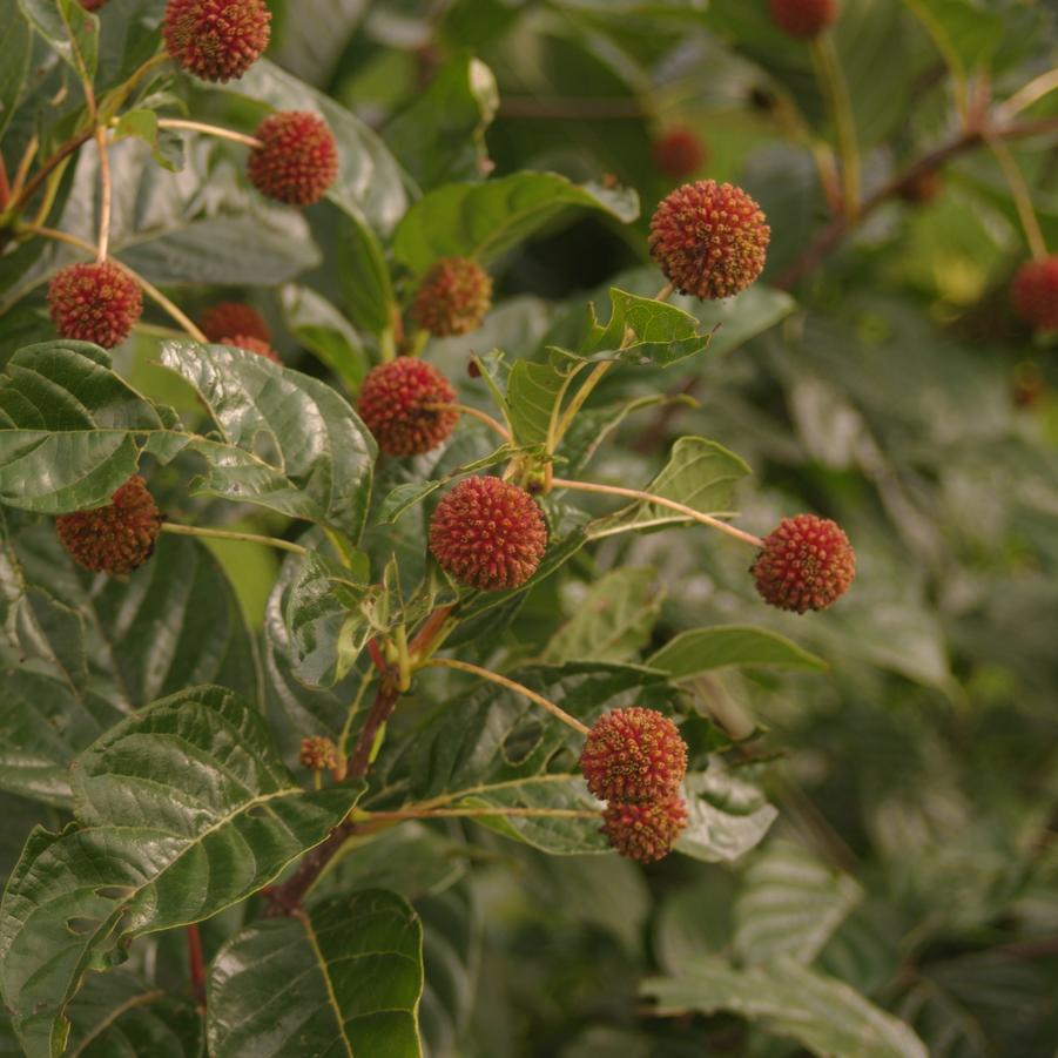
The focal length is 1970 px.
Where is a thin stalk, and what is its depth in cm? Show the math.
Position in the image: (483, 811)
Endpoints: (372, 814), (600, 814)
Size in the image = 600 - 372 = 228 px
Real size ~ 4.1 cm
Depth = focal length * real size / size in the image = 1970 * 4.1 / 228 = 35.4 cm
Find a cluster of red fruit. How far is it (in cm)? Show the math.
Position in the image: (638, 780)
Endpoints: (625, 709), (652, 862)
Size in the image = sqrt((652 - 625)**2 + (862 - 709)**2) = 155 px
Real size ~ 2.6 cm
Depth = focal length * real size / size in the image = 1970 * 2.6 / 155 = 33.0 cm
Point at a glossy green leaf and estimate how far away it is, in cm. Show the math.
Position in the image: (517, 752)
Endpoints: (383, 789), (662, 702)
Size in the image = sqrt((662 - 383)**2 + (789 - 702)**2) = 292 px
Real size ~ 5.5 cm
Depth = focal length * real size / size in the image = 1970 * 5.5 / 292 = 37.1 cm
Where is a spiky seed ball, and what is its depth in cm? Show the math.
Position in the image: (709, 238)
Endpoints: (659, 203), (759, 274)
Size in the image = sqrt((759 - 659)**2 + (274 - 203)**2) = 123 px
Real size ~ 2.1 cm
Depth = focal length * real size / size in the image = 1970 * 2.1 / 123 = 33.6 cm
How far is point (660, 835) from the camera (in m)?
0.34
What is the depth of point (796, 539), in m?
0.35
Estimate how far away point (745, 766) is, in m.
0.39
